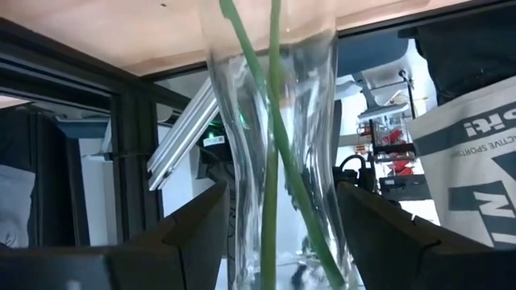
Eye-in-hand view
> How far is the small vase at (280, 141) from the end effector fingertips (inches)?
approx 0.9 inches
